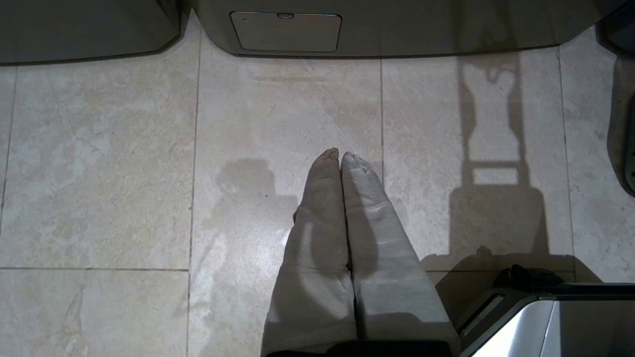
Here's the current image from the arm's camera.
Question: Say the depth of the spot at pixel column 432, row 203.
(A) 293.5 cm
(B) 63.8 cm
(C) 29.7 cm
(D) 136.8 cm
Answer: B

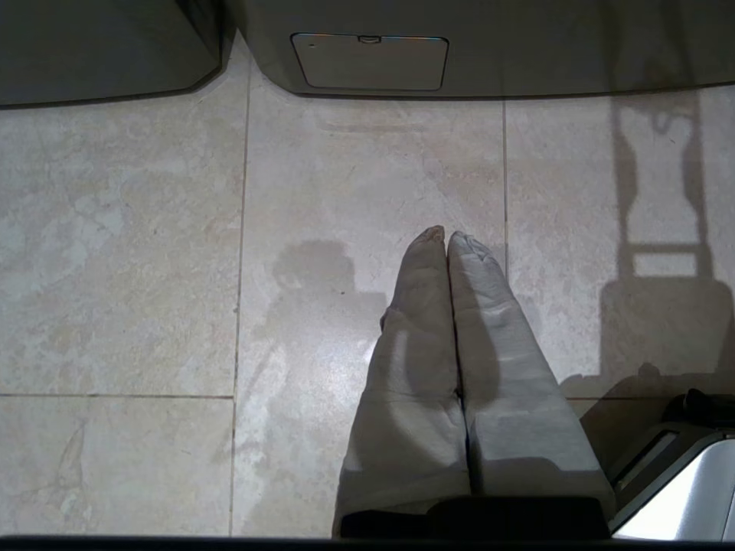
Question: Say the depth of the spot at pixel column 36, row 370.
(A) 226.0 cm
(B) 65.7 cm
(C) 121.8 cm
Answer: B

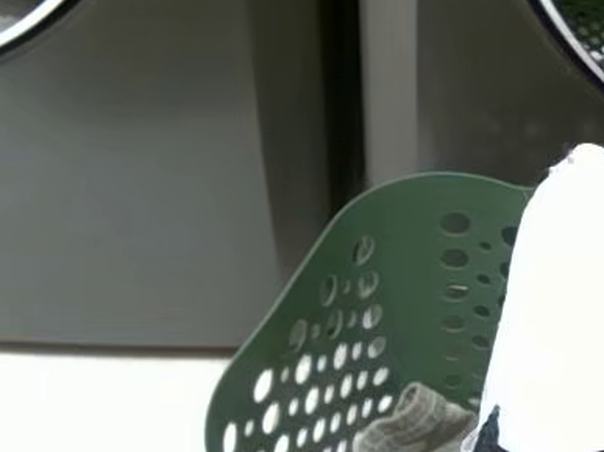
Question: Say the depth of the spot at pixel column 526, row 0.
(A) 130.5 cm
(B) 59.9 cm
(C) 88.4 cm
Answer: B

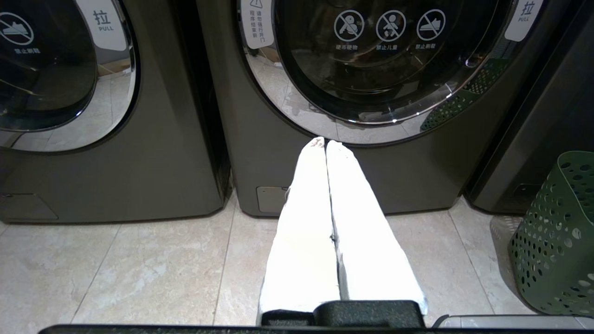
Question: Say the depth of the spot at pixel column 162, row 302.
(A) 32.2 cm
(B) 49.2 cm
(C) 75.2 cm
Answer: C

